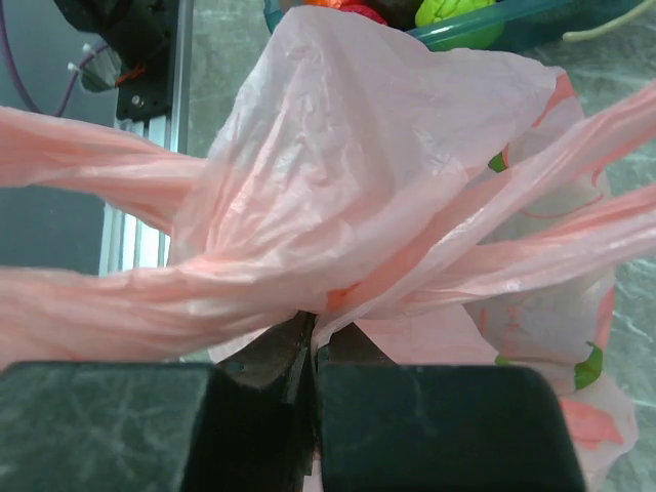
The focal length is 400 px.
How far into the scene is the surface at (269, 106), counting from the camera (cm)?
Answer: Around 8 cm.
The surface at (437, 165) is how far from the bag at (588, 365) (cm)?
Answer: Around 17 cm.
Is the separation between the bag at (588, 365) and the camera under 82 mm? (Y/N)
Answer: N.
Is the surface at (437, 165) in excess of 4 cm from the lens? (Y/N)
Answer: Y.
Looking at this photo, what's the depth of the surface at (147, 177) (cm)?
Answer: Around 7 cm.
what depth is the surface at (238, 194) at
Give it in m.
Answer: Around 0.07 m.
